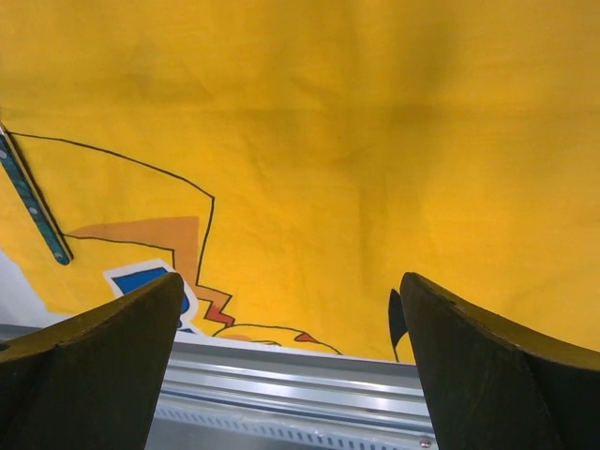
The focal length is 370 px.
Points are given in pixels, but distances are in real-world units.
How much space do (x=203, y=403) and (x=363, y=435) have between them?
0.576 ft

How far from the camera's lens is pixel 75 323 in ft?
0.295

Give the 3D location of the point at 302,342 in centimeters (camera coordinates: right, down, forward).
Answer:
(0.2, 9.2, 29.6)

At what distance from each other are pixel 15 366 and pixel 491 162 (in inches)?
7.35

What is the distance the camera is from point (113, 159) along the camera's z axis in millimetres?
230

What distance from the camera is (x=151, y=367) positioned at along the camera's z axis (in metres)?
0.116

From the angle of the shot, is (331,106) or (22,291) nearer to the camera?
(331,106)

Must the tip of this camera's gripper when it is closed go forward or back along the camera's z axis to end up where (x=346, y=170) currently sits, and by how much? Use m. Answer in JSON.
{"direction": "forward", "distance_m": 0.046}

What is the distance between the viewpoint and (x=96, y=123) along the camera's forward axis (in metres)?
0.217

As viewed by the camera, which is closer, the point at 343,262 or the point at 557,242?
the point at 557,242

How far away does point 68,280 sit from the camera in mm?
329

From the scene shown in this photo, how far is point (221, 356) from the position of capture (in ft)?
1.125

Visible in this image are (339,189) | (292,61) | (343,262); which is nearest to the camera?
(292,61)

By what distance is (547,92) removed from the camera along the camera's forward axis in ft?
0.494

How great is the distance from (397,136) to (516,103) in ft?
0.167

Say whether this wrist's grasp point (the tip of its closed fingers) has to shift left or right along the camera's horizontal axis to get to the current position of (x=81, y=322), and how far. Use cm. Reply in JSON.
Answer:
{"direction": "left", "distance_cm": 5.1}

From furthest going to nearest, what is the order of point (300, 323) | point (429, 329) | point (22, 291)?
point (22, 291), point (300, 323), point (429, 329)

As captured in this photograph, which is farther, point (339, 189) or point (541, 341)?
point (339, 189)

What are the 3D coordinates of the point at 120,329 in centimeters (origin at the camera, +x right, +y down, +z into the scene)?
(-4.7, 2.7, 9.6)

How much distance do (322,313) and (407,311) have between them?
0.133 m

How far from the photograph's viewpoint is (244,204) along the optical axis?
226 mm

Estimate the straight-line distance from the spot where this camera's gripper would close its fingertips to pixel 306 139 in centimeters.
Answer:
7.8

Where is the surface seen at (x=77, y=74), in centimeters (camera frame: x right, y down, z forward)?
(-12.3, -8.5, 20.0)

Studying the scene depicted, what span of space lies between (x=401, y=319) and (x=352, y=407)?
139mm

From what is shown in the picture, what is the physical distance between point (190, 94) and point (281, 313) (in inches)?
6.60

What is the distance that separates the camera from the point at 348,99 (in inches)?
6.81

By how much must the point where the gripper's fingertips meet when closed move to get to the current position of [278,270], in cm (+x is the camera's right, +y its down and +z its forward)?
(-1.1, 0.9, 10.4)
